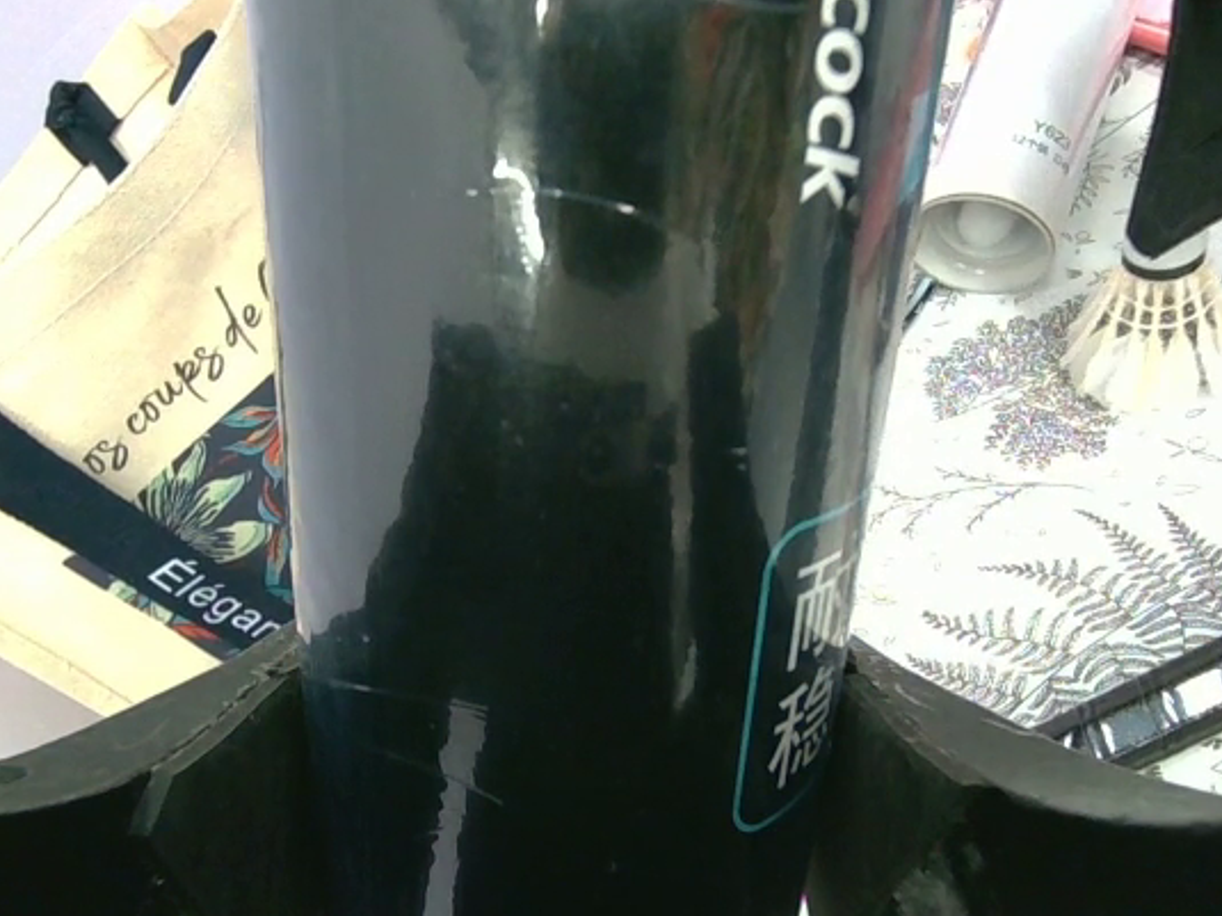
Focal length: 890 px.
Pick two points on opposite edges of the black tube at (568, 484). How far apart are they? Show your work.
True size ≈ 5.7 cm
Opposite edges: (291, 484), (866, 484)
Size in pixels = 866 − 291 = 575 px
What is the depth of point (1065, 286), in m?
0.41
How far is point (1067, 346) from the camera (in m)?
0.39
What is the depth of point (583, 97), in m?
0.06
